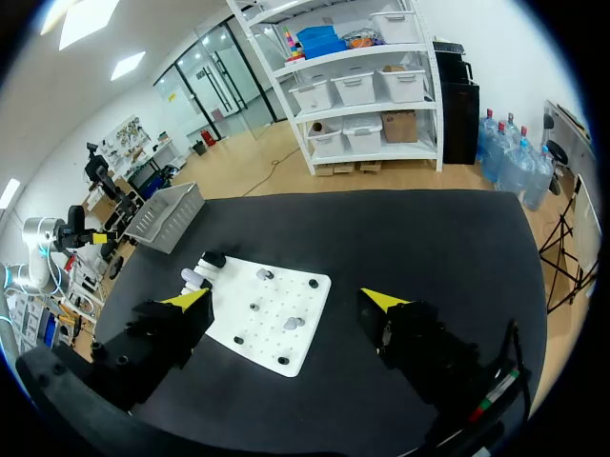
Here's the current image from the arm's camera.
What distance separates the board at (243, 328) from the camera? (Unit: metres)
0.28 metres.
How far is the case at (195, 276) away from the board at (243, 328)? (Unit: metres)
0.13 metres.
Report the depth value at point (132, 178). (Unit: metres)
2.92 metres.
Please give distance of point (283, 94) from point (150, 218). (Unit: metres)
1.25 metres.
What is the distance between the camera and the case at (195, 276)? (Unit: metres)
0.33 metres.
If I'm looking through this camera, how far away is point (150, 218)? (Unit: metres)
0.69 metres.
